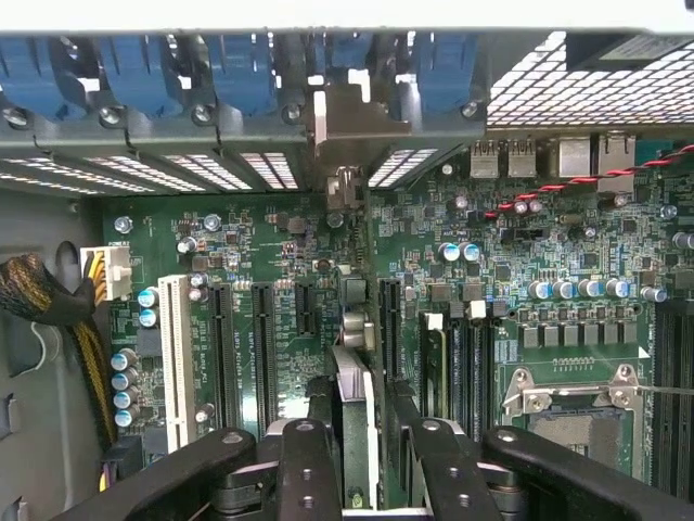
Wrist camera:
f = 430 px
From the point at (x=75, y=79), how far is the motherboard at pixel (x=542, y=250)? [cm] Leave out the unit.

20.3

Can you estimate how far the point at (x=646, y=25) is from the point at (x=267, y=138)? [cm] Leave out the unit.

7.2

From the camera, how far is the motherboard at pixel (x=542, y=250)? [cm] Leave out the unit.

21.4

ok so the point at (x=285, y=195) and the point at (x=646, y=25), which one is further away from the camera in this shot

point at (x=285, y=195)

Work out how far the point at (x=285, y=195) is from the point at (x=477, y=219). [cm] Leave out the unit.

9.2

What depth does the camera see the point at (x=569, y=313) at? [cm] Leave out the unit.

21.7

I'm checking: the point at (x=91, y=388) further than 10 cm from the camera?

yes

